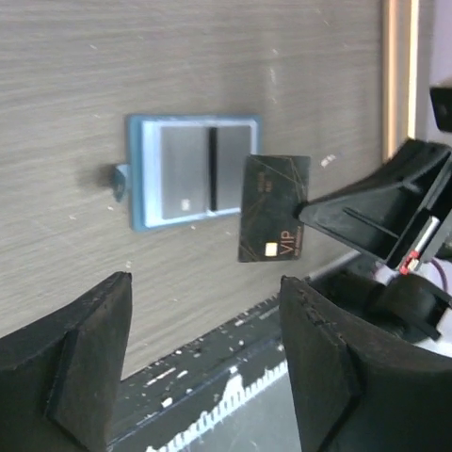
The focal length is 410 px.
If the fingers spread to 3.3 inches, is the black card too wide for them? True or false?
false
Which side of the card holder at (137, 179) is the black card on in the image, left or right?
right
